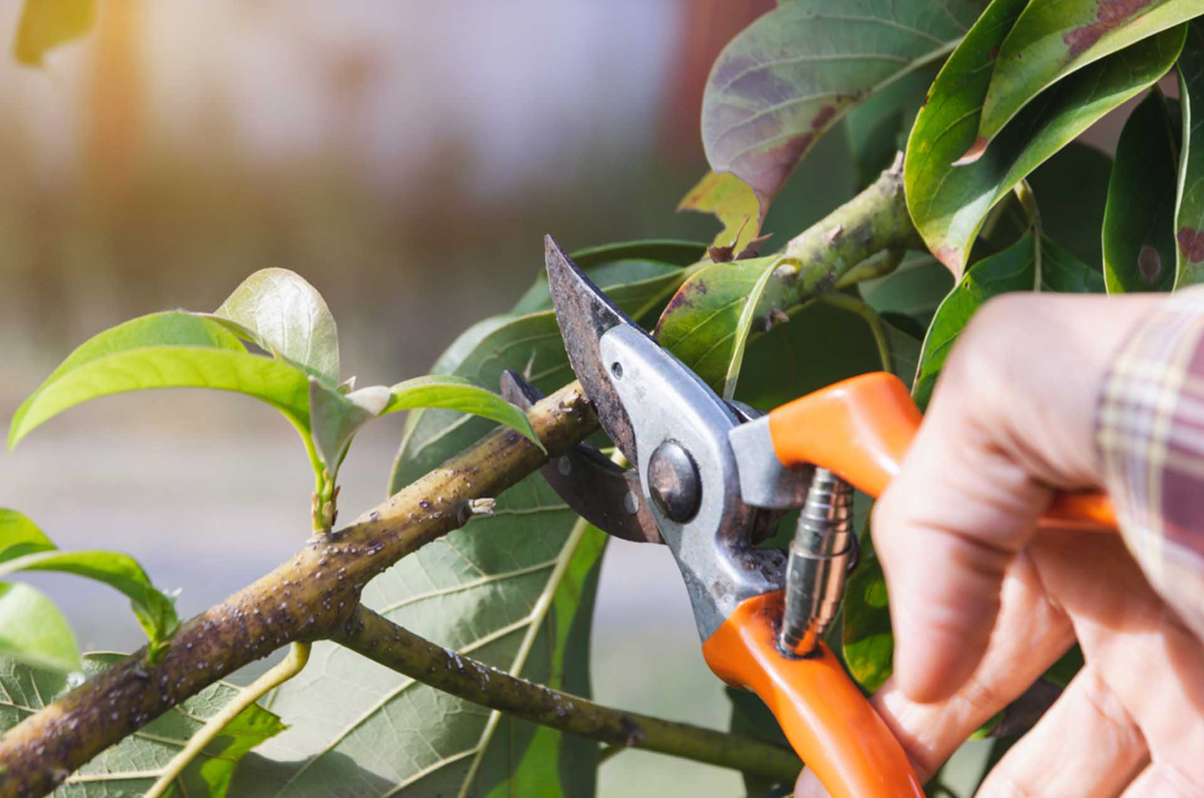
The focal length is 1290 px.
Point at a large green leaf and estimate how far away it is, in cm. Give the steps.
Position in the image: (163, 367)
Edges: (18, 408), (300, 370)
Span in the image = √((300 - 18)² + (408 - 370)²) = 285 px
Real span ≈ 4.8 cm
Distance from the camera = focal length × real span / span in the image = 1290 × 4.8 / 285 = 21.7 cm
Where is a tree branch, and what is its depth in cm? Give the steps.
Position in the image: (552, 701)
Edges: (335, 635), (794, 777)
Span in the image = √((794 - 335)² + (777 - 635)²) = 480 px
Real span ≈ 10.7 cm
Distance from the camera = focal length × real span / span in the image = 1290 × 10.7 / 480 = 28.8 cm
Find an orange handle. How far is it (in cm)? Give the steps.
Position in the image: (883, 439)
Edges: (769, 413), (1114, 516)
Span in the image = √((1114 - 769)² + (516 - 413)²) = 360 px
Real span ≈ 6.3 cm
Distance from the camera = focal length × real span / span in the image = 1290 × 6.3 / 360 = 22.6 cm
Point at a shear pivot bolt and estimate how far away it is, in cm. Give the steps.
Position in the image: (675, 481)
Edges: (665, 442), (683, 520)
Span in the image = √((683 - 665)² + (520 - 442)²) = 80 px
Real span ≈ 1.6 cm
Distance from the camera = focal length × real span / span in the image = 1290 × 1.6 / 80 = 25.8 cm
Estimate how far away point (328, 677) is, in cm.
32.6
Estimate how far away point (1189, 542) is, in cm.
18.5
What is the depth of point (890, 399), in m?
0.23
